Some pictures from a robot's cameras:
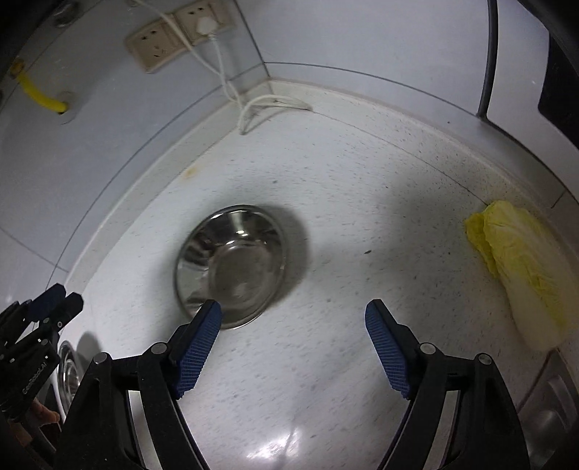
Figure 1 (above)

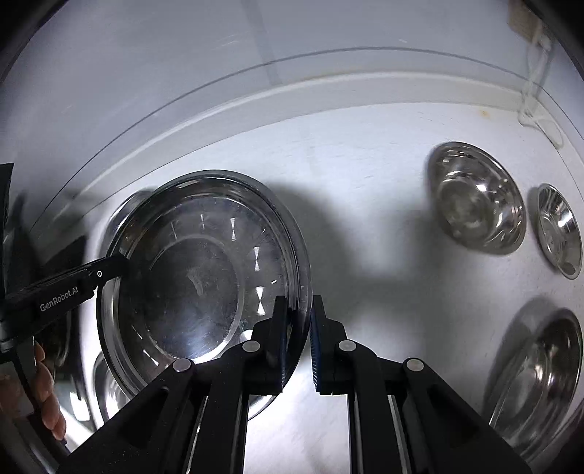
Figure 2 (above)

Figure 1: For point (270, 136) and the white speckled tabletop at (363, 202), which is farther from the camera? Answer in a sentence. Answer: Point (270, 136) lies farther out.
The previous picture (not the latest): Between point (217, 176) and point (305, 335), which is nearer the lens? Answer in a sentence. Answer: Point (305, 335) is closer.
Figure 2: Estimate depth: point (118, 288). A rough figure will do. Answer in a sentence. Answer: I'd say 6 inches.
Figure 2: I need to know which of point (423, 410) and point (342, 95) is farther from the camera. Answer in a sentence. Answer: Point (342, 95) is further.
